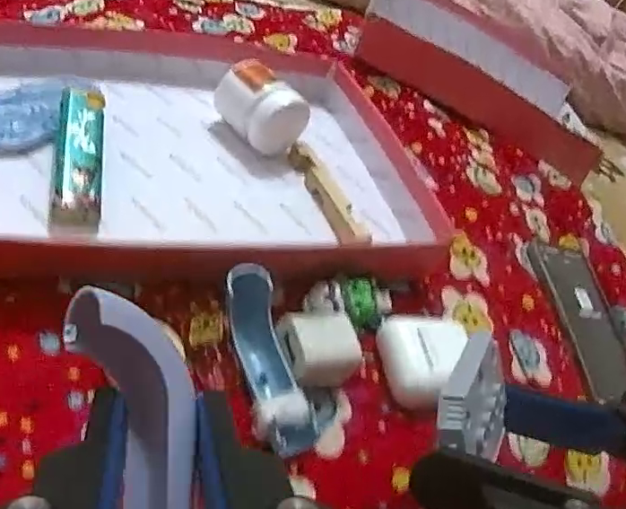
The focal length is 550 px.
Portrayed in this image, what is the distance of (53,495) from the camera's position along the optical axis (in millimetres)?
77

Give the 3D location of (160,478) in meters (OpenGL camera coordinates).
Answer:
(-0.029, -0.046, -0.102)

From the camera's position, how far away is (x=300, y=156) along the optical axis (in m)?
0.32

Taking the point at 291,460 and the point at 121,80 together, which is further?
the point at 121,80

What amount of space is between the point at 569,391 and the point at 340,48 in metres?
0.40

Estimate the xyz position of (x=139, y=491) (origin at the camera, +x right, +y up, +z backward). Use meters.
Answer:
(-0.034, -0.050, -0.103)

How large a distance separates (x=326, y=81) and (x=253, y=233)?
0.552ft

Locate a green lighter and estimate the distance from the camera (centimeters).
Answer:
(78, 159), 23.2 centimeters

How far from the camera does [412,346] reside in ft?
0.81

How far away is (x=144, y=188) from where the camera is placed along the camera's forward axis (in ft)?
0.85

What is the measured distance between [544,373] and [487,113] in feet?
0.96

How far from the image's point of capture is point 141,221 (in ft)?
0.80

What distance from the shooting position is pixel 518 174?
47.6 centimetres

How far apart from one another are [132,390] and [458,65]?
467 millimetres

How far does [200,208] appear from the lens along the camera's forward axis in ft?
0.88

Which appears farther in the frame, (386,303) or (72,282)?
(386,303)

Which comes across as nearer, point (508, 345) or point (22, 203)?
point (22, 203)

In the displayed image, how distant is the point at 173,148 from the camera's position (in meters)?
0.29
